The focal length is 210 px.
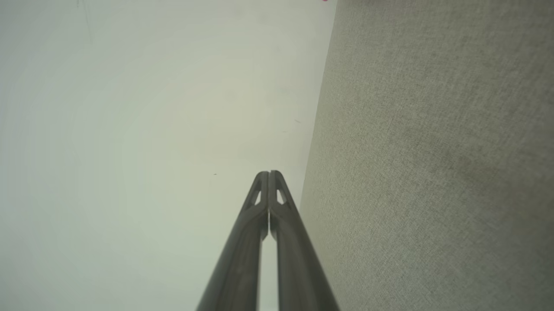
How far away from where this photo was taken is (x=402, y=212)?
17.7 centimetres

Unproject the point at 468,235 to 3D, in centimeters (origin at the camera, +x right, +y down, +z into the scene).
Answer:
(11.8, 3.9, 12.5)

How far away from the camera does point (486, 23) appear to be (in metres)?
0.114

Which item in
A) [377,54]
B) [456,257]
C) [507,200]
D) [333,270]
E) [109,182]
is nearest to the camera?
[507,200]

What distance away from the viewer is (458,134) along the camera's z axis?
13.2 centimetres

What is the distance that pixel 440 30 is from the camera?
0.144 metres

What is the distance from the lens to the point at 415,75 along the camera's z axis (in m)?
0.167

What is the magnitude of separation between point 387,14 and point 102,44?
1.717 feet

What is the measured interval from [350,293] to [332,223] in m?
0.093

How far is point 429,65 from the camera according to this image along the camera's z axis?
153 mm

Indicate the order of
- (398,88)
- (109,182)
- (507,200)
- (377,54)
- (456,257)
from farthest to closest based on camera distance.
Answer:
(109,182), (377,54), (398,88), (456,257), (507,200)

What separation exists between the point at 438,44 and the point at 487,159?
90mm

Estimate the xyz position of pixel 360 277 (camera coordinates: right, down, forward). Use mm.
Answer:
(93, 119, 234)

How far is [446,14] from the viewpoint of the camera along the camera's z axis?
140 millimetres

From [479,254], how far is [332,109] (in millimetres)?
268

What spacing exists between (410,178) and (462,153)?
0.045 metres

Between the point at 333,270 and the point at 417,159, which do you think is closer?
the point at 417,159

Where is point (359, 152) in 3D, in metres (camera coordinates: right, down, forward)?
(0.095, -0.022, 0.245)

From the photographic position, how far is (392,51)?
19.5 cm

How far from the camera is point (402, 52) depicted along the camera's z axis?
18.1 cm

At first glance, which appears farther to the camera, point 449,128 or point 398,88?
point 398,88

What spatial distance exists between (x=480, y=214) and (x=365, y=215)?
0.112 m
